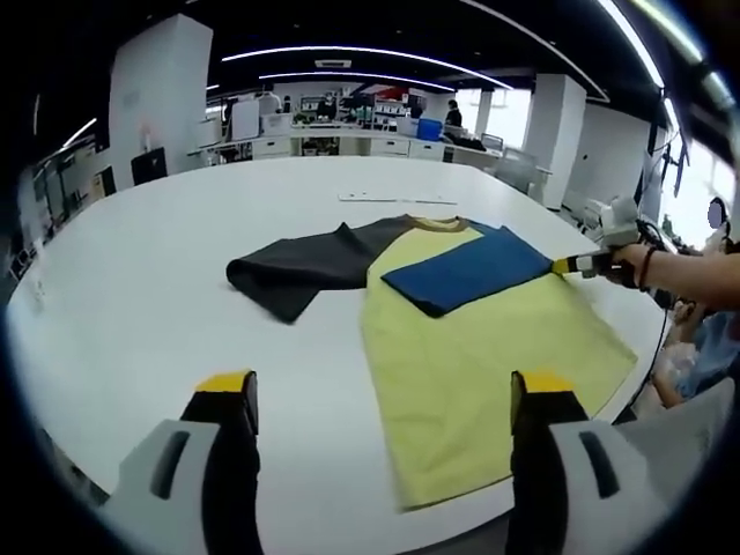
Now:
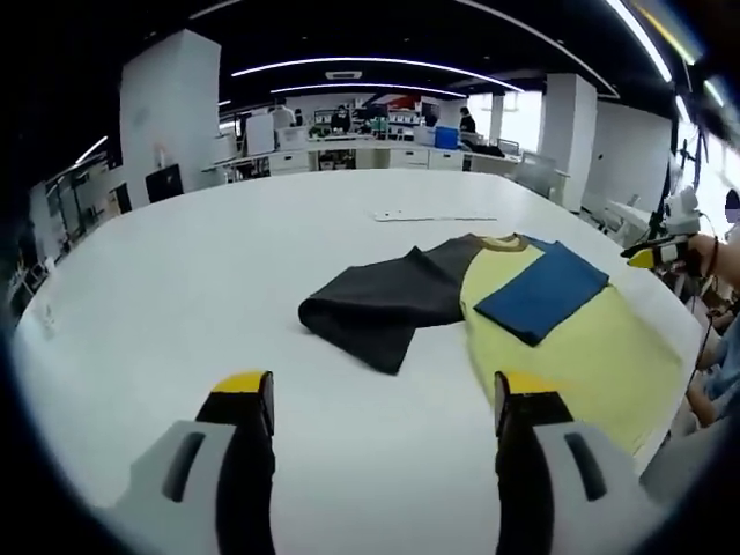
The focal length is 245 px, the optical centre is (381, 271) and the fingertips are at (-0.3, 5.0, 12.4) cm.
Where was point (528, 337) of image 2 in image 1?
[427, 307]
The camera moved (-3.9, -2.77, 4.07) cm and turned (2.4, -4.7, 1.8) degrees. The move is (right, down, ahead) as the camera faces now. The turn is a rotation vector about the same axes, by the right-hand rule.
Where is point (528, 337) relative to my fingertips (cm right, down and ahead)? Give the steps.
In image 1: (427, 307)
Lens distortion: too large to triangulate
Depth ≈ 22.4 cm
Right of the camera ≈ 16.1 cm
Down from the camera ≈ 7.2 cm
Offset = (right, down, depth) − fingertips = (16.1, 7.2, 22.4) − (-0.3, 5.0, 12.4) = (16.4, 2.2, 10.0) cm
Would the fingertips close on that exact spot? no
